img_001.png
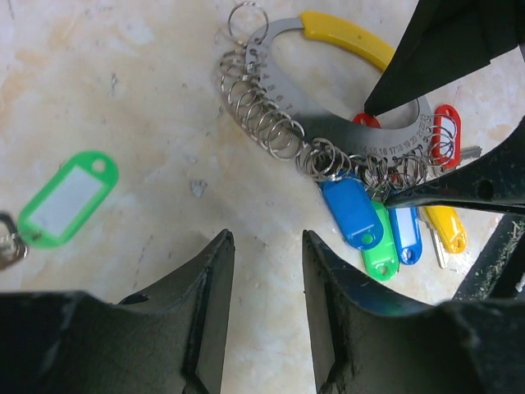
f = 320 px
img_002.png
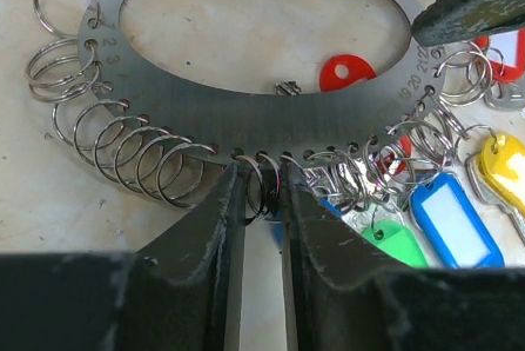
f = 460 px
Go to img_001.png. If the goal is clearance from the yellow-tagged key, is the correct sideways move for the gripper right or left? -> Left.
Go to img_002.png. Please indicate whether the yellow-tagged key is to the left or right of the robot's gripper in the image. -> Right.
